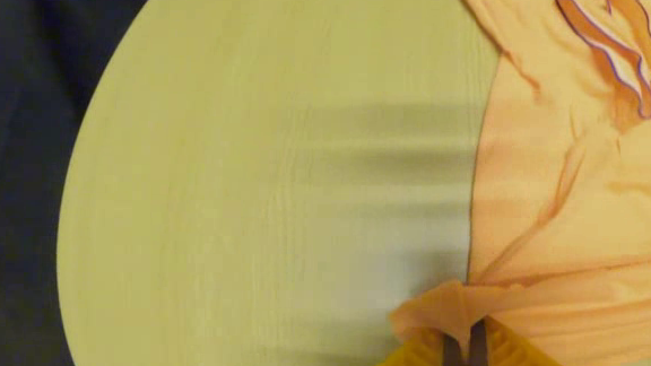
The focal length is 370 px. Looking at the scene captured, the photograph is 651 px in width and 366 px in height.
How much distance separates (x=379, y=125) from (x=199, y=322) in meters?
0.223

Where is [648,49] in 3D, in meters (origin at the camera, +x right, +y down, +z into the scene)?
(0.258, -0.130, 0.191)

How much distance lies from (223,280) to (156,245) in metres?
0.081

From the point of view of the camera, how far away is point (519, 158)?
0.217 m

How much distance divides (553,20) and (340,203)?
256mm

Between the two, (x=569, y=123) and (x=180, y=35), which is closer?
(x=569, y=123)

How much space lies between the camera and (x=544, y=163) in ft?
0.687

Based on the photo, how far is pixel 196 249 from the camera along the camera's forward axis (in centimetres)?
27.5

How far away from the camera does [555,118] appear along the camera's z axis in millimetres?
216

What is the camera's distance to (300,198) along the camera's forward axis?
0.857 feet

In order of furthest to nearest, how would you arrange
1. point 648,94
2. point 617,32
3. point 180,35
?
point 180,35
point 617,32
point 648,94

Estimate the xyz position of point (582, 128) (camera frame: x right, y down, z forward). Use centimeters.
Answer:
(18.0, -4.4, 20.6)

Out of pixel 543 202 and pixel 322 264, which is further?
pixel 322 264

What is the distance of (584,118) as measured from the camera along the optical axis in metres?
0.207

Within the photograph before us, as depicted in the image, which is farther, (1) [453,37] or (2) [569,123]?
(1) [453,37]

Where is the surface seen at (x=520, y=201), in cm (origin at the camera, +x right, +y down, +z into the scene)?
(12.4, 1.5, 20.8)

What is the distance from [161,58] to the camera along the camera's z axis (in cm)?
39.1

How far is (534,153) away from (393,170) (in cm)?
9.9

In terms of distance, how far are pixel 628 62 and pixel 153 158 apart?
0.429m

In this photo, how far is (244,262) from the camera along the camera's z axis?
25.8cm

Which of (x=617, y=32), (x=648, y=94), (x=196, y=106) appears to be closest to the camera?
(x=648, y=94)

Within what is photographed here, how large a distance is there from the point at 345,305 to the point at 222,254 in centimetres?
10.3

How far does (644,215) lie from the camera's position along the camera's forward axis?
0.564 ft
